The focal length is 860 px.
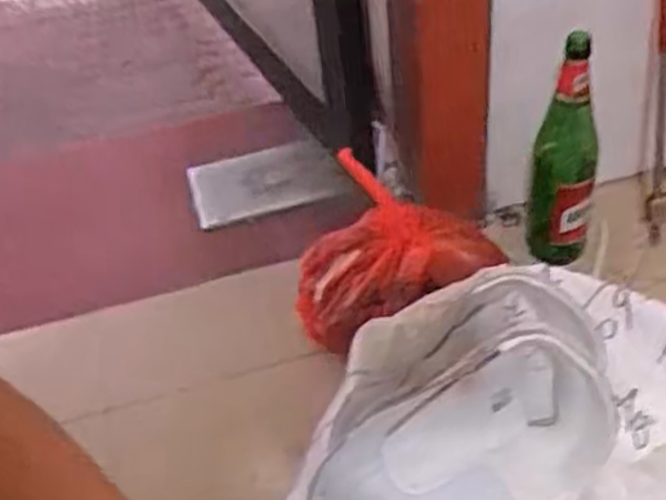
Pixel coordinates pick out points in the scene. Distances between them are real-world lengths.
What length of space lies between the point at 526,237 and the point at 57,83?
76.5 centimetres

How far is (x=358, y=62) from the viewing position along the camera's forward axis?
45.50 inches

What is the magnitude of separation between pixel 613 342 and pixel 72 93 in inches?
36.26

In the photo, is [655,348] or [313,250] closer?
[655,348]

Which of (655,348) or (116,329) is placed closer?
(655,348)

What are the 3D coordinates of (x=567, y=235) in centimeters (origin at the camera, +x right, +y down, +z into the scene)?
(26.4, -1.6, 94.2)

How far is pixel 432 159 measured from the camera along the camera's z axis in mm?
1260

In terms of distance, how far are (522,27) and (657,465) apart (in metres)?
0.572

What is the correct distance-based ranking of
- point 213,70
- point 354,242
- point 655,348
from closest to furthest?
point 655,348 → point 354,242 → point 213,70

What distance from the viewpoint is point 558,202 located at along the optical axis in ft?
3.010

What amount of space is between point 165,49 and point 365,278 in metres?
0.654

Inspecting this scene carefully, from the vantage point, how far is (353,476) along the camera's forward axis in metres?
0.621

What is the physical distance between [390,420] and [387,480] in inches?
2.07

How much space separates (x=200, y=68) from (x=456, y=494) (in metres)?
0.841

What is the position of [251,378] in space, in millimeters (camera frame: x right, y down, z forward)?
(-83, 137, 916)

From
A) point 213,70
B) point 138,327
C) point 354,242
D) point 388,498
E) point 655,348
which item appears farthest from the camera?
point 213,70

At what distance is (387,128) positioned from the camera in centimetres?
123.1

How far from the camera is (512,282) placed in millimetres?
685

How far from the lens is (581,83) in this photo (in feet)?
2.702

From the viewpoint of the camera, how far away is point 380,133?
1240 mm

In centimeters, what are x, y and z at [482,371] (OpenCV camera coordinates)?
(11.6, 9.5, 65.1)

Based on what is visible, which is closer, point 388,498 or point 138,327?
point 388,498

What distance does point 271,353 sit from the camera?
91.4cm
